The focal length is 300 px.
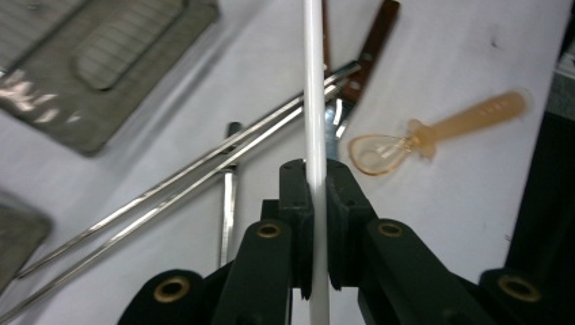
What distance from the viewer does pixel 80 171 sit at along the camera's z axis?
187 mm

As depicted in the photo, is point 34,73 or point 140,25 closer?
point 34,73

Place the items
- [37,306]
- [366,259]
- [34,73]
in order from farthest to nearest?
[37,306] → [34,73] → [366,259]

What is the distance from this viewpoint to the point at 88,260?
168 mm

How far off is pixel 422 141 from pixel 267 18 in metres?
0.150

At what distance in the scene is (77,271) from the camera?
0.166 m

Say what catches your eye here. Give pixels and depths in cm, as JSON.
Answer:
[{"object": "translucent amber spoon", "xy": [435, 132], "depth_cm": 18.8}]

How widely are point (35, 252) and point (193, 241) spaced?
90 mm

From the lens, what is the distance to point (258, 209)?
0.179 meters

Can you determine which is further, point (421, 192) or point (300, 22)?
point (300, 22)

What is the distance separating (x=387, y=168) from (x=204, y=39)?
0.164 m

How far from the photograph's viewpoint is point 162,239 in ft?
0.566

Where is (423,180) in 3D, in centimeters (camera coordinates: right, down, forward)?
(8.6, 1.1, 18.5)

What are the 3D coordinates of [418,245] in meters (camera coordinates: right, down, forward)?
(0.029, 0.018, 0.064)

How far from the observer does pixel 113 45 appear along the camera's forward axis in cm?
15.9

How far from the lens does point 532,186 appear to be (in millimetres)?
227

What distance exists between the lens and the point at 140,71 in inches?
7.29
